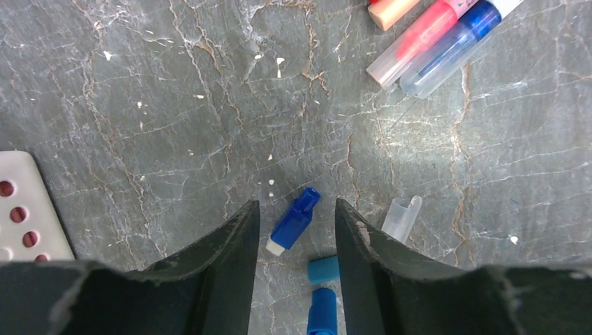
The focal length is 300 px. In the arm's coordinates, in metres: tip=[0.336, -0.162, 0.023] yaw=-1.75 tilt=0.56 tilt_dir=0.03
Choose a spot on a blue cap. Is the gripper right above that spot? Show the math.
Blue cap: pixel (295, 220)
Where the gripper would land: (298, 201)
Error right in the image ≈ 0.000 m
Error up in the image ≈ -0.009 m
Image right, in the arm's axes = (cos(yaw), sin(yaw)) = (cos(-1.75), sin(-1.75)) = (-0.178, -0.984)
Image up, in the arm's axes = (-sin(yaw), cos(yaw)) = (0.984, -0.178)
Move = error right · image right + error up · image up = 0.000 · (-0.178, -0.984) + (-0.009) · (0.984, -0.178) = (-0.009, 0.002) m
Target = tip + move = (0.336, -0.162) + (-0.009, 0.002) = (0.327, -0.160) m
Length of the move = √((-0.009)² + 0.002²) = 0.009 m
Lined up (within 0.02 m)? 0.009 < 0.02, so yes
